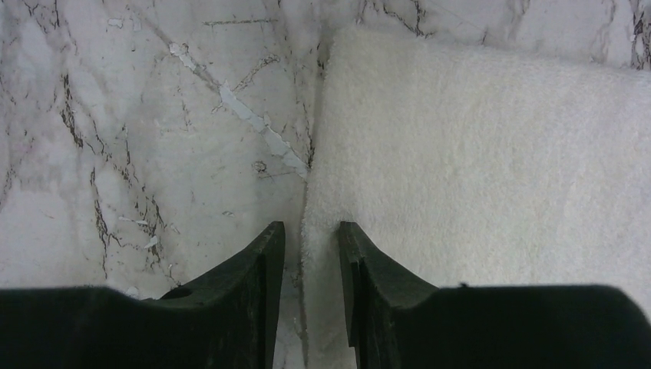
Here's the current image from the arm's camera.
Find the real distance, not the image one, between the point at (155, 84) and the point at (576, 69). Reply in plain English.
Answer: About 19.5 cm.
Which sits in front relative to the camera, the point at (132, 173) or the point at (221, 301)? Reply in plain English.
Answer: The point at (221, 301) is nearer.
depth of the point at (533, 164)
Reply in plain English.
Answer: Looks like 15.7 cm.
